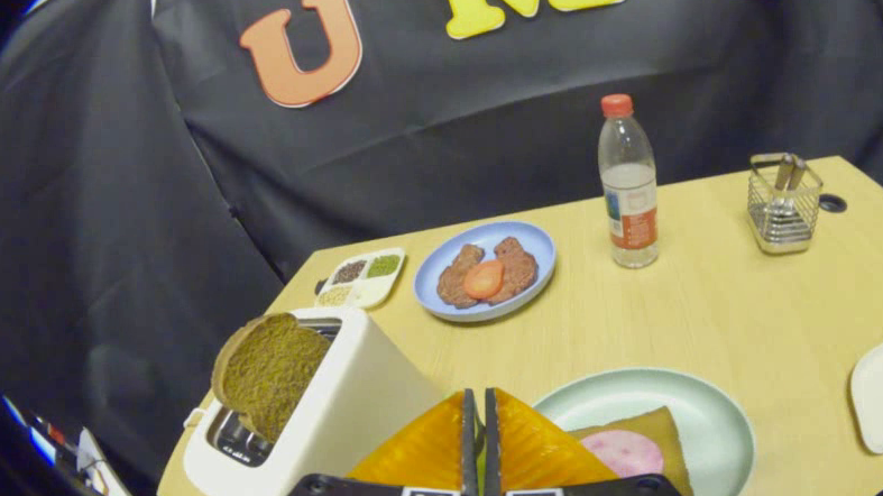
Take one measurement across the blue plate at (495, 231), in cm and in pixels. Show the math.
Actual size ≈ 20.9 cm
Edge pixels: (422, 304), (551, 240)
Size in pixels = √((551 − 422)² + (304 − 240)²) = 144 px
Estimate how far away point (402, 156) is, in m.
0.752
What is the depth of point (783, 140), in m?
0.590
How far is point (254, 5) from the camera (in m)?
0.548
